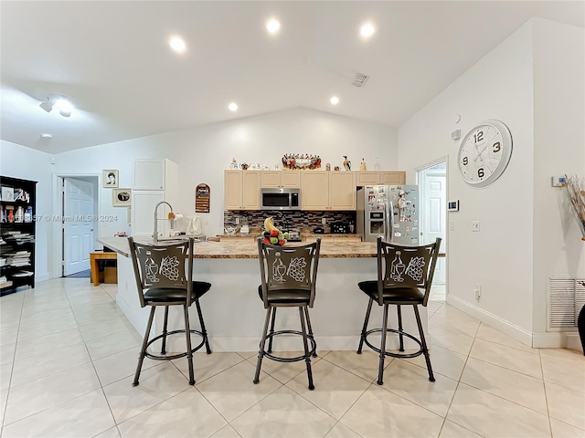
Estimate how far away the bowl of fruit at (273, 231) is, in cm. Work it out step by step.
Endpoints: (271, 216), (271, 244)
Actual size ≈ 21.6 cm
Size in pixels = 244 − 216 = 28 px
Focal length ≈ 240 px
Distance = focal length × actual size / size in pixels = 240 × 21.6 / 28 = 185.1 cm
